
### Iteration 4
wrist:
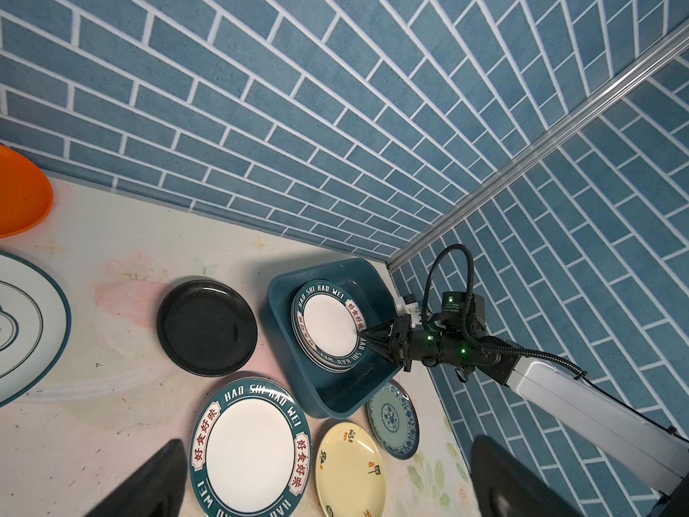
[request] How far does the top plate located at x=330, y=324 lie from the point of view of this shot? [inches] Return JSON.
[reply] {"estimate_in": 23.1}
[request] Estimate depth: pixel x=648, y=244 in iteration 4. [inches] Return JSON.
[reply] {"estimate_in": 23.5}
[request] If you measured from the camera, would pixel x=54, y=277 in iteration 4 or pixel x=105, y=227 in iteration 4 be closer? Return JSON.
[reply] {"estimate": "pixel x=54, y=277 in iteration 4"}

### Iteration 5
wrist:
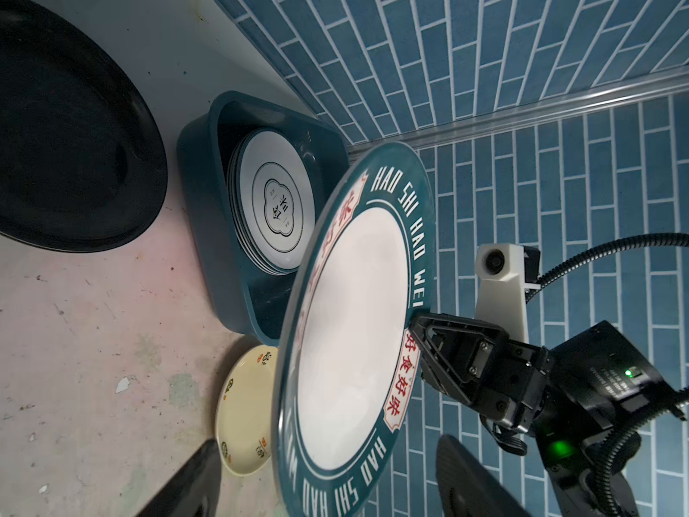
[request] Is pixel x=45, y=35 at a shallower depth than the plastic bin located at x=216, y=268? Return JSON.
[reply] {"estimate": true}

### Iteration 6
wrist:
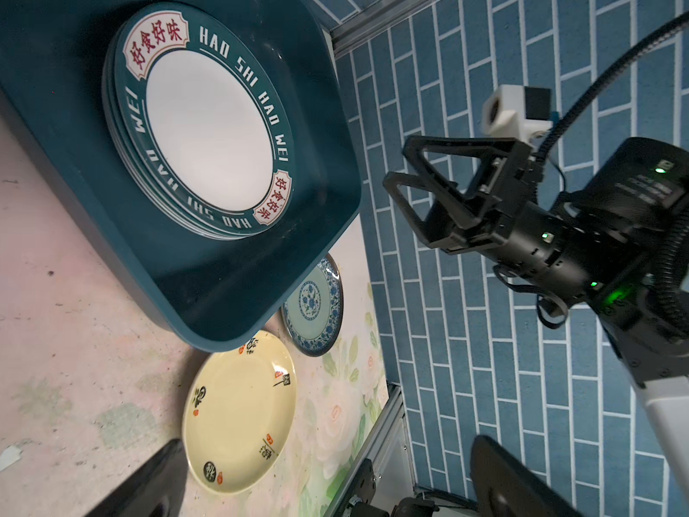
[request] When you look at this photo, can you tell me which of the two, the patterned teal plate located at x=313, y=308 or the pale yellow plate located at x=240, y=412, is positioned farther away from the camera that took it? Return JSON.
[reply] {"estimate": "patterned teal plate"}
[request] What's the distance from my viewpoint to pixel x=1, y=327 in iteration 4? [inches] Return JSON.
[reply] {"estimate_in": 11.2}
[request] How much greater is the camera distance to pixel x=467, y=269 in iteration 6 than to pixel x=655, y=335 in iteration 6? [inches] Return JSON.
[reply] {"estimate_in": 14.7}
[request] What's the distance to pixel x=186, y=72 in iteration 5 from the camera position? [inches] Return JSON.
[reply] {"estimate_in": 12.5}
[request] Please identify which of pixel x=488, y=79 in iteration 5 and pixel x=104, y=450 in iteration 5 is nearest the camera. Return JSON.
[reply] {"estimate": "pixel x=104, y=450 in iteration 5"}
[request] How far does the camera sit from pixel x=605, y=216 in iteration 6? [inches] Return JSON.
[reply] {"estimate_in": 9.5}
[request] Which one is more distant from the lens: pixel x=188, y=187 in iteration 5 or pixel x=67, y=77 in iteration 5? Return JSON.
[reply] {"estimate": "pixel x=188, y=187 in iteration 5"}
